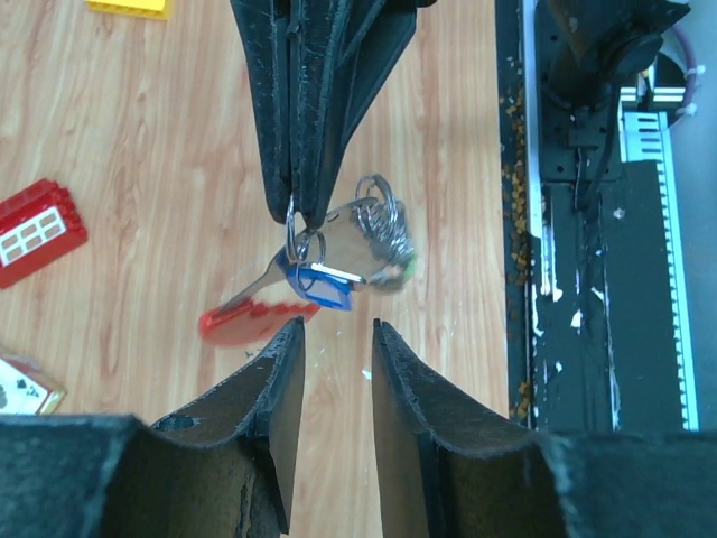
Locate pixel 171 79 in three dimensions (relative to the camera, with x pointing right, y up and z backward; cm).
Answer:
(-19.9, 20.3, -51.0)

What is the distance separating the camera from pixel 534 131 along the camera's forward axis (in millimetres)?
470

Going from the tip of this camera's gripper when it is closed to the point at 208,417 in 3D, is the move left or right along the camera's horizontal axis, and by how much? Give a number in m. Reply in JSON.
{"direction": "left", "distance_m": 0.017}

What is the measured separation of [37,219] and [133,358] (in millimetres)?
181

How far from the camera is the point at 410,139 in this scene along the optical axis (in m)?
0.48

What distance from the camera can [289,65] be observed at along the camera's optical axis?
4.36 inches

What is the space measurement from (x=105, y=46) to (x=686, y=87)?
596 mm

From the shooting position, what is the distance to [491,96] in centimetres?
48.2

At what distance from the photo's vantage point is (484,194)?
18.04 inches

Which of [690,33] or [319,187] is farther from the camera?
[690,33]

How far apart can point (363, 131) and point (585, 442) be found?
47.2 centimetres

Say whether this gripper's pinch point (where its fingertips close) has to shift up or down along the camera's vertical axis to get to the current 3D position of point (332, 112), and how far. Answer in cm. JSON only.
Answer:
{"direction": "up", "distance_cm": 5.7}

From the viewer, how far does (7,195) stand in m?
0.49

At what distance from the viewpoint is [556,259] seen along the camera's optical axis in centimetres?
44.1

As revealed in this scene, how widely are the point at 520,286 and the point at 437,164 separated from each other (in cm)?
13.9

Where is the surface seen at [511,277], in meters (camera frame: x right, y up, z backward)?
(0.141, -0.008, -0.452)

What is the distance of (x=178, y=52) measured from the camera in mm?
517

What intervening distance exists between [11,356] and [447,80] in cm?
49.7

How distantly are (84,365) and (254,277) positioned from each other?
17.9 centimetres

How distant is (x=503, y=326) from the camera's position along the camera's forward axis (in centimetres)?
42.8

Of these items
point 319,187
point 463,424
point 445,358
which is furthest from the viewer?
point 445,358

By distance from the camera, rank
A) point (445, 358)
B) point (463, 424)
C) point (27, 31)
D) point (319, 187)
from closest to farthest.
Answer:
point (463, 424)
point (319, 187)
point (445, 358)
point (27, 31)

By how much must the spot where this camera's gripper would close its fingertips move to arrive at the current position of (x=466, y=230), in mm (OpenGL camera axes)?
(106, 54, -302)

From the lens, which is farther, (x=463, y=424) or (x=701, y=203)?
(x=701, y=203)

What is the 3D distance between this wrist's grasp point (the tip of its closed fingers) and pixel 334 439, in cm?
29.3

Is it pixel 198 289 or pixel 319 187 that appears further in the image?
pixel 198 289

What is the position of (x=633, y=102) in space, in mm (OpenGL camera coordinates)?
(264, 160, -471)
